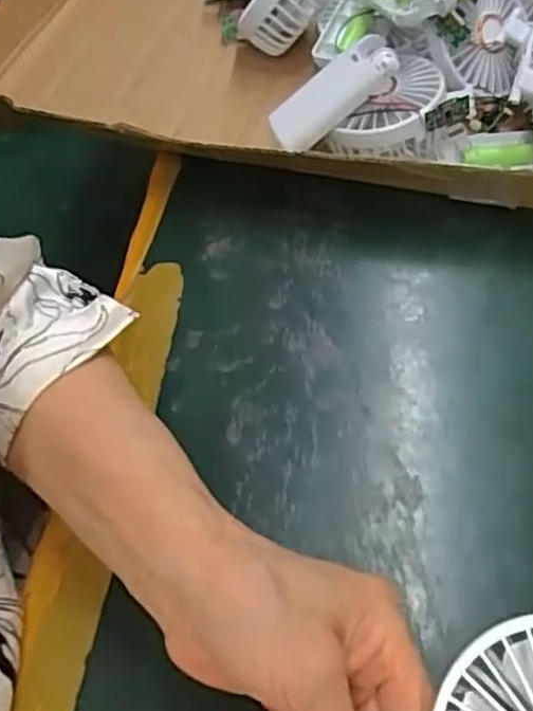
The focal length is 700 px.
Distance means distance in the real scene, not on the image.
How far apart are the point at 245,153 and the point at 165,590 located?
271mm

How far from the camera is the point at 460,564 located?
0.339m

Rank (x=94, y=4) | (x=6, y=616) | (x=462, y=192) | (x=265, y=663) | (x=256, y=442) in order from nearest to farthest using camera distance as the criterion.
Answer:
(x=265, y=663) < (x=6, y=616) < (x=256, y=442) < (x=462, y=192) < (x=94, y=4)

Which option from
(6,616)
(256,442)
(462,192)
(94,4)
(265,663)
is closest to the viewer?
(265,663)

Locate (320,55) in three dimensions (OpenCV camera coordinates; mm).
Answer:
(38, -208, 459)

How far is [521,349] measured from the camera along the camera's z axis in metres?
0.393

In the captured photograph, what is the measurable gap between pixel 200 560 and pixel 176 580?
1.2 centimetres

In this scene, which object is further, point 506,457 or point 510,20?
point 510,20

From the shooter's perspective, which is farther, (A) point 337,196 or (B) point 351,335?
(A) point 337,196

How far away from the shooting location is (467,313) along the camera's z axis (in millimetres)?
404

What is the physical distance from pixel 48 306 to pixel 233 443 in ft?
0.387

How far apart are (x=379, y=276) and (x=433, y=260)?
0.038m

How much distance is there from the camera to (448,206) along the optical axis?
1.472 ft

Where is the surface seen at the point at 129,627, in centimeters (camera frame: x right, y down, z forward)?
(-5.9, 11.9, 33.9)

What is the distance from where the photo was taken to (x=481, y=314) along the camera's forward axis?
404 mm

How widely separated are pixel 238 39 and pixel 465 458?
0.390 meters

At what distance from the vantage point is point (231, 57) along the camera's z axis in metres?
0.567

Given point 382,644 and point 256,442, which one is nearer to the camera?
point 382,644

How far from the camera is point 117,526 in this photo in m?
0.292

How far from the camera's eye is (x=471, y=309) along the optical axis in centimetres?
40.5

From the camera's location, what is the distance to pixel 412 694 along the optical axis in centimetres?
26.5

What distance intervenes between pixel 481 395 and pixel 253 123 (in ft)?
0.877

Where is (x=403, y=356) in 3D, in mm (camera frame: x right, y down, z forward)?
(79, -1, 396)
